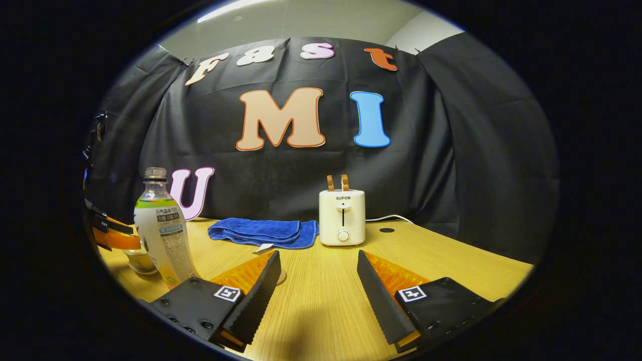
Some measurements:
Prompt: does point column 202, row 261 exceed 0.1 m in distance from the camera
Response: Yep

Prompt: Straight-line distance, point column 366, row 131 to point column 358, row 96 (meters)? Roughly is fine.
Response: 0.21 m

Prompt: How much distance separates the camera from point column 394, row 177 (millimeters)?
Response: 665 mm

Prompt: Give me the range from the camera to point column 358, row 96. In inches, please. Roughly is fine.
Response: 25 in

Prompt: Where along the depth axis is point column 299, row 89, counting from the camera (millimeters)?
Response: 607 mm

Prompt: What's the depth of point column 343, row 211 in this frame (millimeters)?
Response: 413 mm

